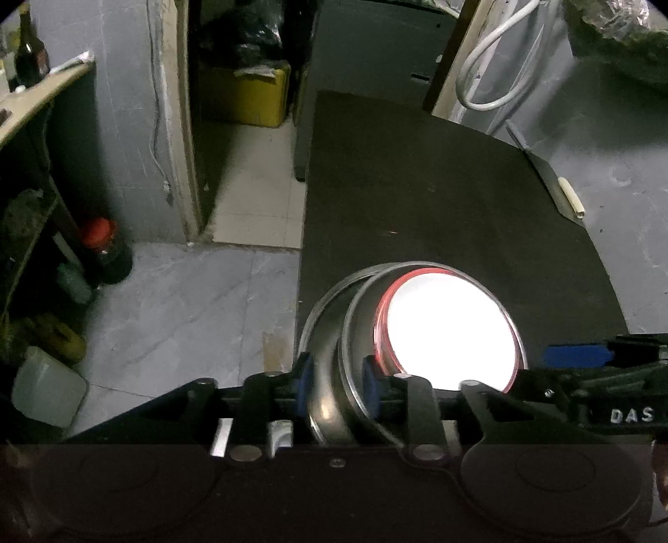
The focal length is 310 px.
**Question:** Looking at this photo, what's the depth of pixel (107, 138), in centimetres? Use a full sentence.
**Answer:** From the lens, pixel (107, 138) is about 64.9 centimetres away.

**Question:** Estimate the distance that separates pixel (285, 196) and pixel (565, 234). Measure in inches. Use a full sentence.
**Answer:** The segment joining pixel (285, 196) and pixel (565, 234) has a length of 44.8 inches.

